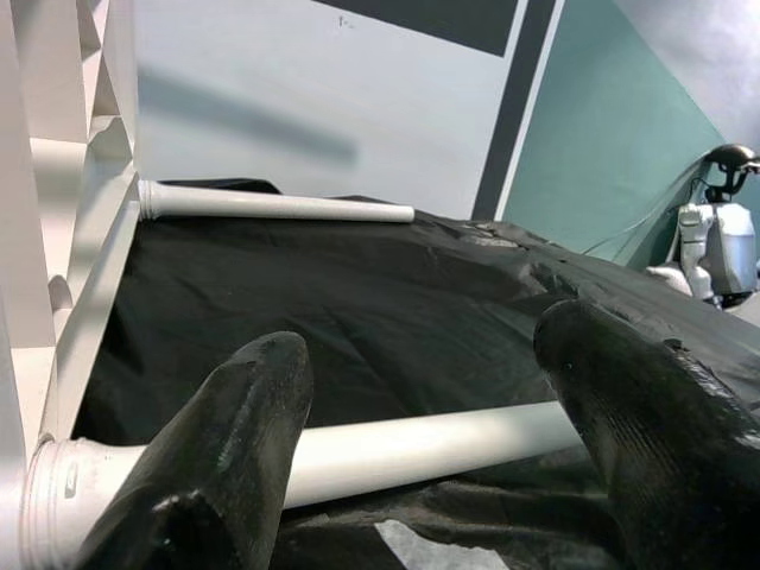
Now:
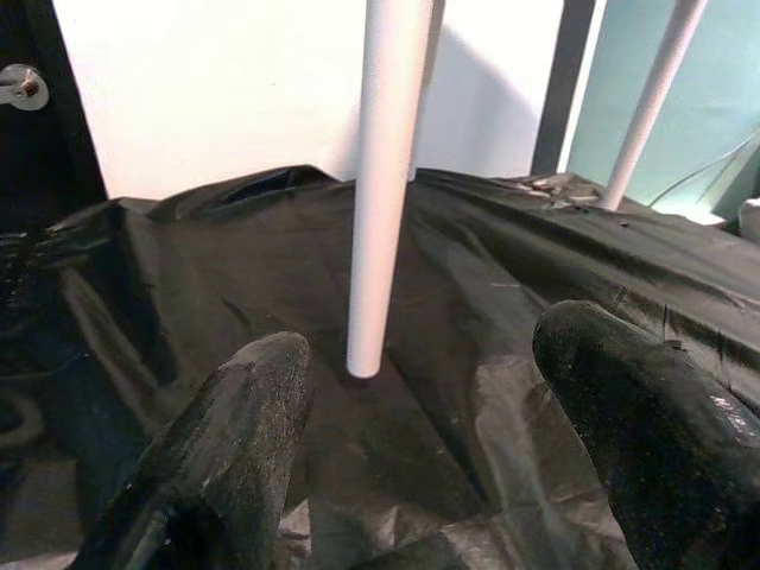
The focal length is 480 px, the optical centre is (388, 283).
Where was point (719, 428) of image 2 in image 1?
on the gripper
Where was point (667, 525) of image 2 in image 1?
on the gripper
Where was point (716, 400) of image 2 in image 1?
on the gripper
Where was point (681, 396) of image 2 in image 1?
on the gripper
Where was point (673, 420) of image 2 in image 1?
on the gripper
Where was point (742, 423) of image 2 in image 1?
on the gripper
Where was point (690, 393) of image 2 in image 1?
on the gripper
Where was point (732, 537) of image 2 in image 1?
on the gripper
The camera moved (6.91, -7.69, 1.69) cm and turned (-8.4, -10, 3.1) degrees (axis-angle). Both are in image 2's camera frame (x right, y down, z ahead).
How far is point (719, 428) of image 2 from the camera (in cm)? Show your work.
Match in image 1: it moves with the camera, so can't triangulate
Depth ≈ 6.0 cm
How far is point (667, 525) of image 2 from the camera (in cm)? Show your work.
Match in image 1: it moves with the camera, so can't triangulate
Depth ≈ 6.4 cm
